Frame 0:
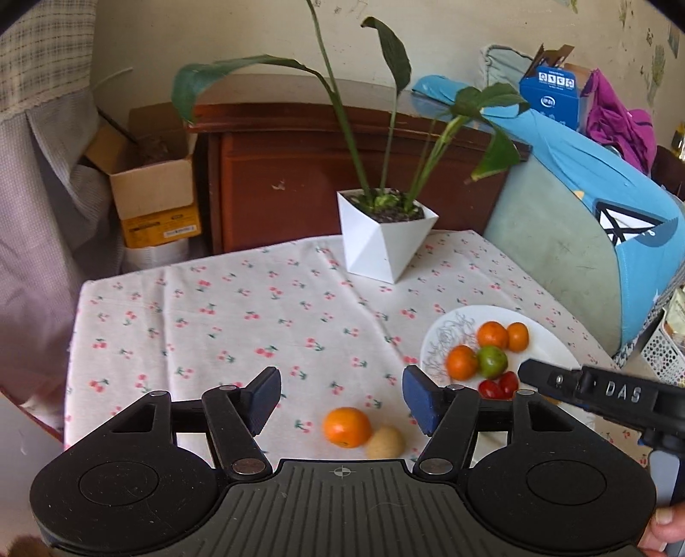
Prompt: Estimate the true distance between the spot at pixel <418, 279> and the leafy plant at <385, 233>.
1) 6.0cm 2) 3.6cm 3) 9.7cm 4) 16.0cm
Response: 3

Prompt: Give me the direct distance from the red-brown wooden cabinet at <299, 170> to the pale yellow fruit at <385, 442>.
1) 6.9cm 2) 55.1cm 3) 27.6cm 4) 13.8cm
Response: 3

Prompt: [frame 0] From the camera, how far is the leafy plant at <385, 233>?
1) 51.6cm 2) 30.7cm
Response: 2

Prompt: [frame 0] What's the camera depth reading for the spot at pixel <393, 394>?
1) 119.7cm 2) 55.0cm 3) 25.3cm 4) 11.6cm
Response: 3

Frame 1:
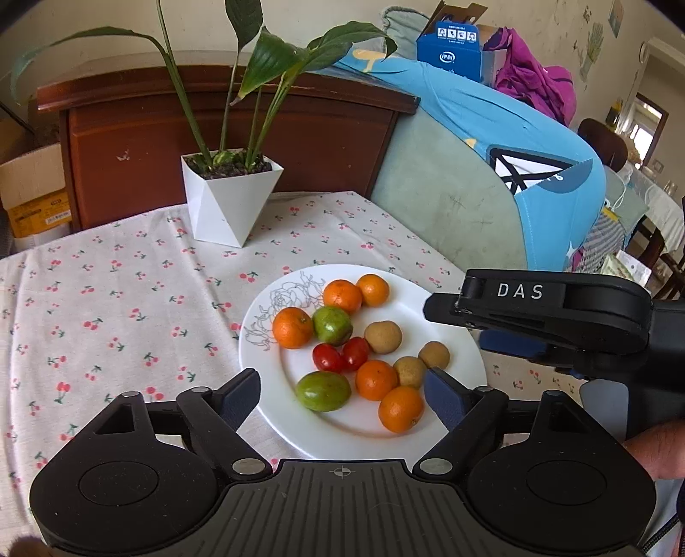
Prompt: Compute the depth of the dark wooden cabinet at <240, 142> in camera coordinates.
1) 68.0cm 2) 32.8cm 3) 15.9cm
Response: 2

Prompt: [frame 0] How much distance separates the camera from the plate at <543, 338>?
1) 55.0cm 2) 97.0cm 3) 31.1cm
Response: 3

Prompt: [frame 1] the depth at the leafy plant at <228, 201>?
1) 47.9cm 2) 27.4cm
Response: 2

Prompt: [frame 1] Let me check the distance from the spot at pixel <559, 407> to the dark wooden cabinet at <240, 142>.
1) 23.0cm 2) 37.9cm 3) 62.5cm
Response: 2

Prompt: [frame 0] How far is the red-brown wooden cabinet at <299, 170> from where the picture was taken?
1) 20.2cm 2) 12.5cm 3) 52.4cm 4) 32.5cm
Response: 4

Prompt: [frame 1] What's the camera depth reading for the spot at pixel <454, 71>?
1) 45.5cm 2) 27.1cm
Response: 1

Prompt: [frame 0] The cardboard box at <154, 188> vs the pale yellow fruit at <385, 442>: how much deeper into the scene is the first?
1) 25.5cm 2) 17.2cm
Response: 2

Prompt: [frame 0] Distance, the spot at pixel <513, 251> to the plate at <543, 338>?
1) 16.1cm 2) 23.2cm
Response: 2

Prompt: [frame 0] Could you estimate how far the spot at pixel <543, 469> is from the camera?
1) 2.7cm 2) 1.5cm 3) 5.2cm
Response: 3

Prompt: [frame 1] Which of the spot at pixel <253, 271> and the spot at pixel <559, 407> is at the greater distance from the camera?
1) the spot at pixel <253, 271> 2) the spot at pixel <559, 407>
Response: 1

